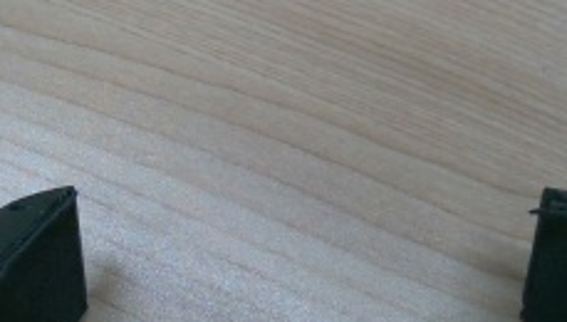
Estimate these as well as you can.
the depth at the surface at column 444, row 63? Around 13.1 centimeters.
the depth at the surface at column 328, row 1? Around 13.9 centimeters.
the depth at the surface at column 550, row 152? Around 11.9 centimeters.
the depth at the surface at column 397, row 298? Around 10.2 centimeters.
